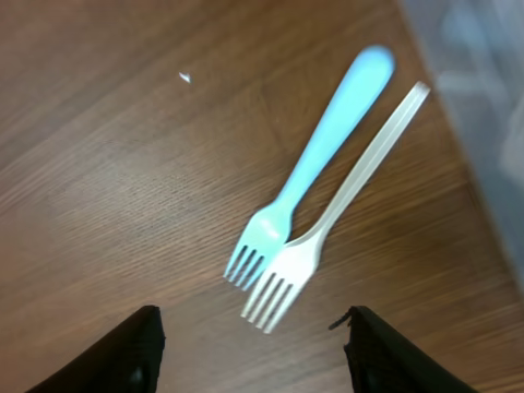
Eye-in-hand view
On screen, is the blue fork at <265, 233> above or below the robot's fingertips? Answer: Above
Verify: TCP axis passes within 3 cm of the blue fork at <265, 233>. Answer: No
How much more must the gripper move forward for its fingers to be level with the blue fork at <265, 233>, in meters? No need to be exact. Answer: 0.12 m
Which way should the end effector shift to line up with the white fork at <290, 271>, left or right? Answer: Right
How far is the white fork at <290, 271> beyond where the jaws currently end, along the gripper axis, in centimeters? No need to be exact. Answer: 11 cm
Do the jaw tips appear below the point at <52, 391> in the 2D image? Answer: No
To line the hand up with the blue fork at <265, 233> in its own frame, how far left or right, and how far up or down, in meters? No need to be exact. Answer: 0.01 m to the right, 0.05 m down
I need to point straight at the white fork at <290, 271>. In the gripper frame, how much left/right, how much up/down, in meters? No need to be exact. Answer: 0.02 m to the right, 0.07 m down
